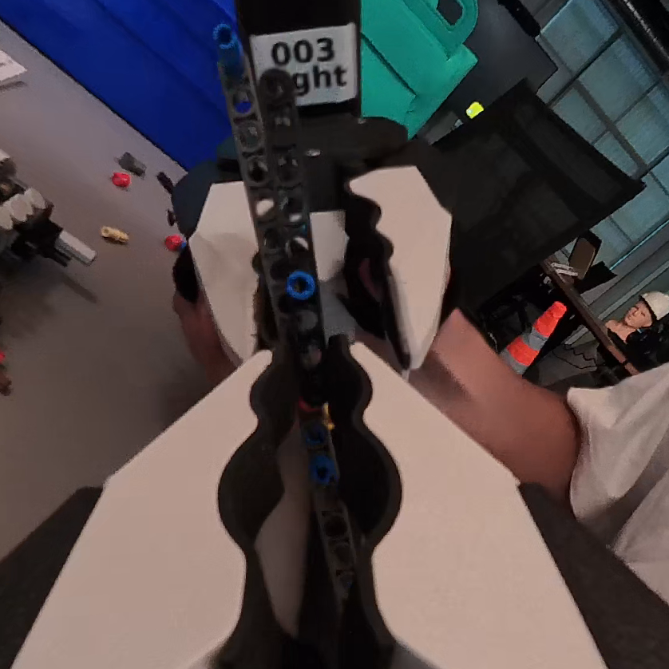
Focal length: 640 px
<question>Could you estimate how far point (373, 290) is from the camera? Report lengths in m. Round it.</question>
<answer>0.22</answer>
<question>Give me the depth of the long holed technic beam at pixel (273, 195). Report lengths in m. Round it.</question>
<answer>0.14</answer>
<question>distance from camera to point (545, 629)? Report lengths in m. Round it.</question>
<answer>0.07</answer>
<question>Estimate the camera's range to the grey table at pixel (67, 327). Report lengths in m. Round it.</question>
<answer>0.26</answer>
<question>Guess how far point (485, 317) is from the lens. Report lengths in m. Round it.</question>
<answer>5.06</answer>
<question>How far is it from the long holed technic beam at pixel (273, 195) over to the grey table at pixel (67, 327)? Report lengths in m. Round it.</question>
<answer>0.15</answer>
